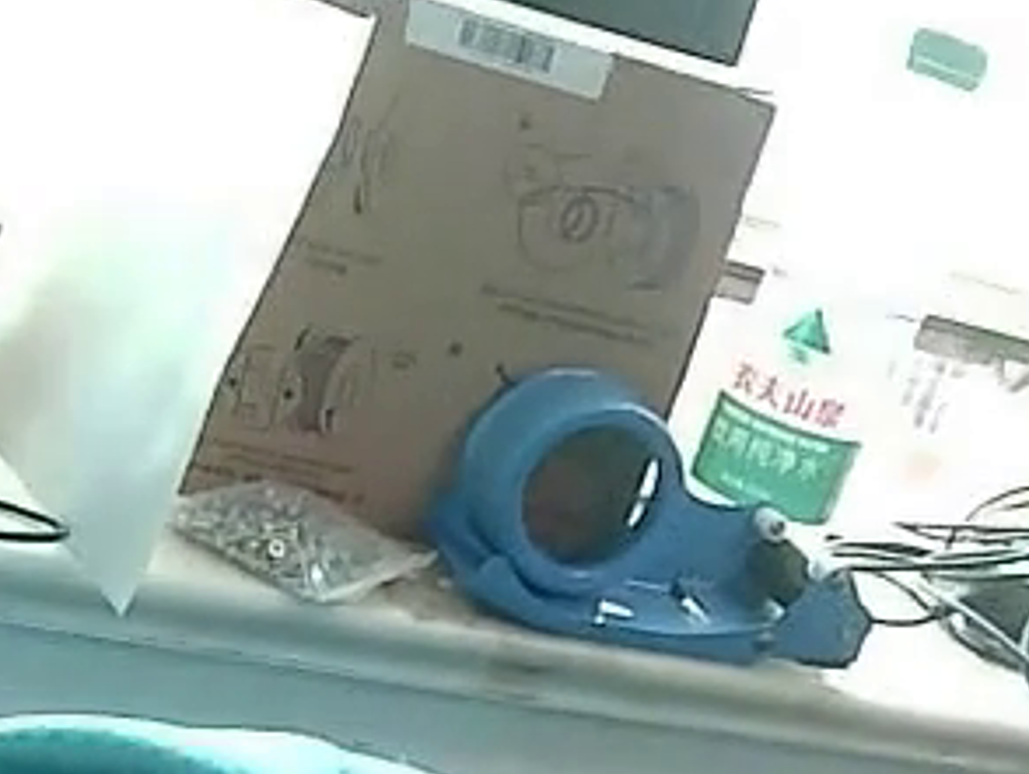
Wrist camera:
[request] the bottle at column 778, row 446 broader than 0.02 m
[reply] yep
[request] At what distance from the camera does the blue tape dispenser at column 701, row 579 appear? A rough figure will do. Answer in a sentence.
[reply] The camera sees the blue tape dispenser at column 701, row 579 at a depth of 0.53 m.
